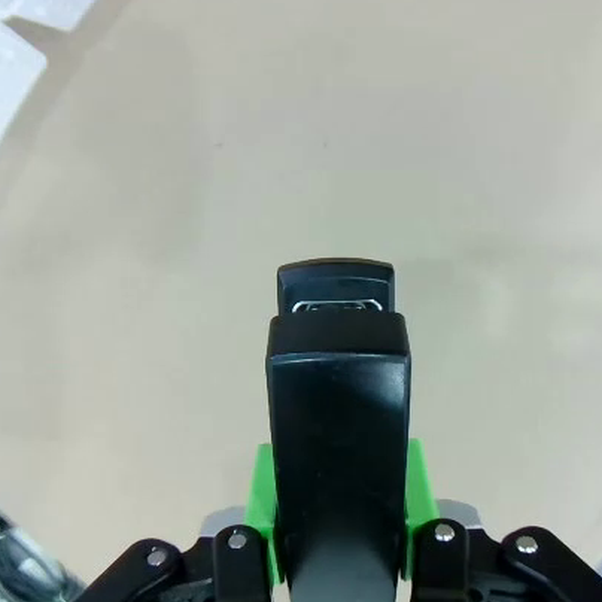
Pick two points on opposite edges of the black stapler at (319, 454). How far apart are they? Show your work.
Actual size ≈ 2.8 cm
Opposite edges: (271, 454), (406, 456)
Apparent size = √((406 − 271)² + (456 − 454)²) = 135 px
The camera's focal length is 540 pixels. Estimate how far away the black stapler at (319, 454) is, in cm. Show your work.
Distance from the camera = focal length × actual size / apparent size = 540 × 2.8 / 135 = 11.2 cm
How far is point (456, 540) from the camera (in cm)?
10.7
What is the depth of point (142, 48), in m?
0.285
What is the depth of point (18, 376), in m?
0.338
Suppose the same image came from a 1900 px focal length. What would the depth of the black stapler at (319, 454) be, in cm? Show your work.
Distance from the camera = focal length × actual size / apparent size = 1900 × 2.8 / 135 = 39.4 cm
